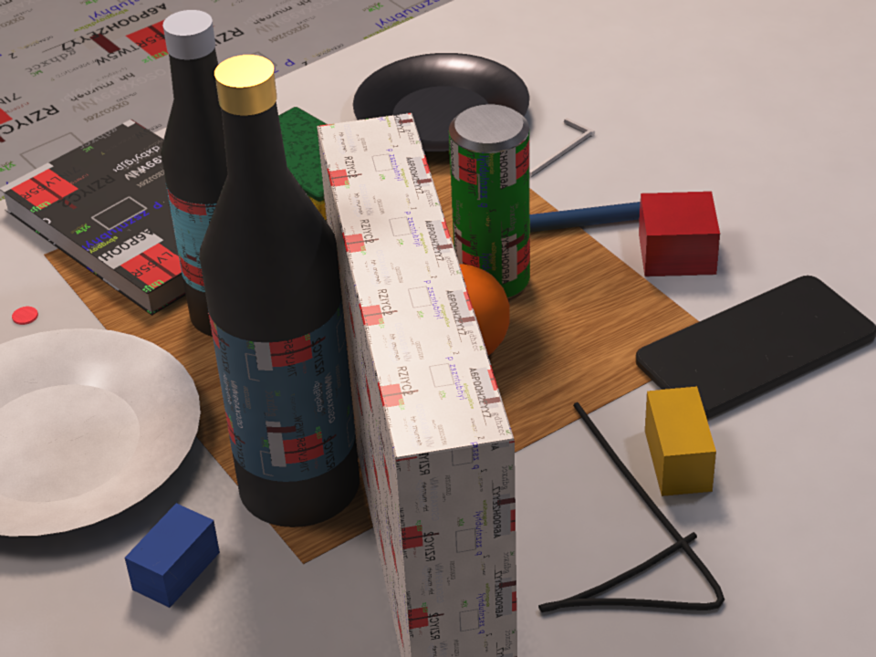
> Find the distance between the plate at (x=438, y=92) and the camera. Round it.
138 cm
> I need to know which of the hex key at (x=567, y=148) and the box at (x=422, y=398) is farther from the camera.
the hex key
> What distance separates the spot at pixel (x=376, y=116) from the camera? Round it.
135 cm
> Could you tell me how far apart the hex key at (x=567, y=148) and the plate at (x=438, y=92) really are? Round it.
13 cm
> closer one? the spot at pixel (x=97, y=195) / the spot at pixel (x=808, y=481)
the spot at pixel (x=808, y=481)
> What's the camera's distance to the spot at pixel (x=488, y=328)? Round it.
110 cm
